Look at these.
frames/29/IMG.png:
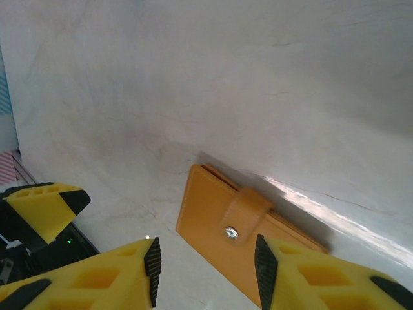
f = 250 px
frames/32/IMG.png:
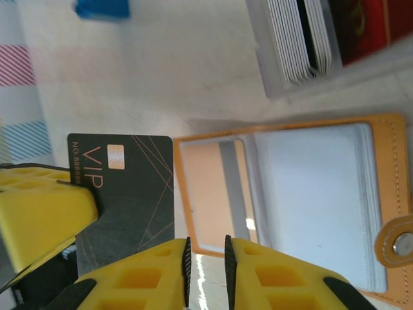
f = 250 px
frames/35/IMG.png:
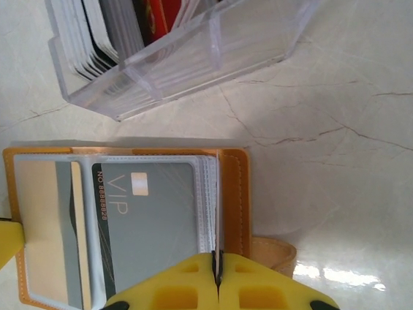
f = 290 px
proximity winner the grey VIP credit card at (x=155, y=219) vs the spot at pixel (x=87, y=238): grey VIP credit card at (x=155, y=219)
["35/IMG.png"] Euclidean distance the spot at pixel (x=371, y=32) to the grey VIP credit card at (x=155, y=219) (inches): 4.7
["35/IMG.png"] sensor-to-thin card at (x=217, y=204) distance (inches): 4.8
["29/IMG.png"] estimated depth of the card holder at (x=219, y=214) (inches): 7.3
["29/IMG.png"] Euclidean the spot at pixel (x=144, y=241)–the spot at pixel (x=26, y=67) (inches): 17.1
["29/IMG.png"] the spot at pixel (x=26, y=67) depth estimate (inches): 15.5
